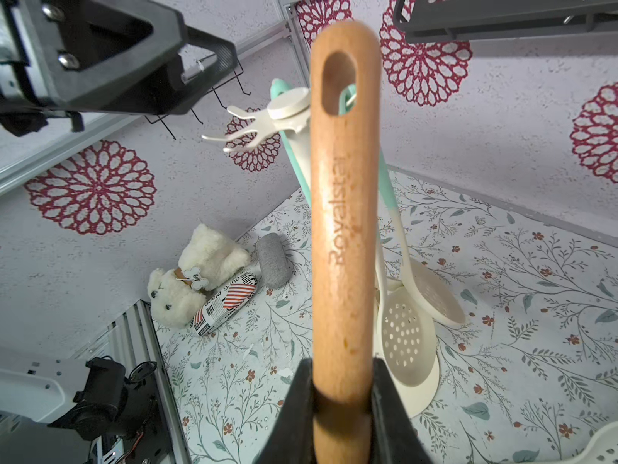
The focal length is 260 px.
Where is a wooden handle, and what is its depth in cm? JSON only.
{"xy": [346, 53], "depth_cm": 6.4}
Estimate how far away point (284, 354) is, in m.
0.494
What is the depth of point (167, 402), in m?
0.499
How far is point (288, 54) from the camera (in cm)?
74.9
